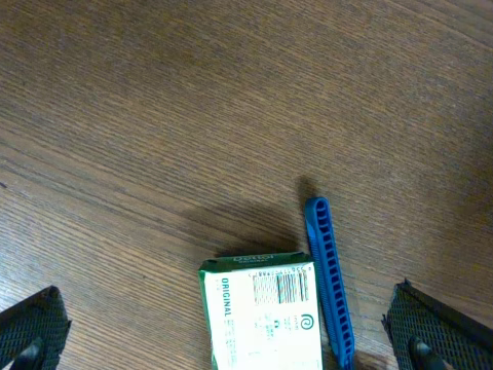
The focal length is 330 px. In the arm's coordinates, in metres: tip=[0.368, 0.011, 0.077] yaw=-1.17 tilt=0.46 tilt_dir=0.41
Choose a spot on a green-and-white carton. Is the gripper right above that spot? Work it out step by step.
Green-and-white carton: pixel (260, 299)
Spot straight below the gripper: (228, 250)
Error right in the image ≈ 0.015 m
Error up in the image ≈ -0.018 m
Image right, in the arm's axes = (cos(yaw), sin(yaw)) = (cos(-1.17), sin(-1.17)) = (0.390, -0.921)
Image up, in the arm's axes = (-sin(yaw), cos(yaw)) = (0.921, 0.390)
Move = error right · image right + error up · image up = 0.015 · (0.390, -0.921) + (-0.018) · (0.921, 0.390) = (-0.011, -0.021) m
New position = tip + move = (0.368, 0.011) + (-0.011, -0.021) = (0.357, -0.010) m
Distance to move = √((-0.011)² + (-0.021)²) = 0.024 m
Lined up (within 0.02 m)? 0.024 ≥ 0.02, so no
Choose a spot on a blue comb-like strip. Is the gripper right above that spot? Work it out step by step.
Blue comb-like strip: pixel (316, 207)
Spot straight below the gripper: (228, 250)
Error right in the image ≈ 0.046 m
Error up in the image ≈ 0.023 m
Image right, in the arm's axes = (cos(yaw), sin(yaw)) = (cos(-1.17), sin(-1.17)) = (0.390, -0.921)
Image up, in the arm's axes = (-sin(yaw), cos(yaw)) = (0.921, 0.390)
Move = error right · image right + error up · image up = 0.046 · (0.390, -0.921) + 0.023 · (0.921, 0.390) = (0.039, -0.033) m
New position = tip + move = (0.368, 0.011) + (0.039, -0.033) = (0.407, -0.022) m
Distance to move = √(0.039² + (-0.033)²) = 0.051 m
Lined up (within 0.02 m)? 0.051 ≥ 0.02, so no
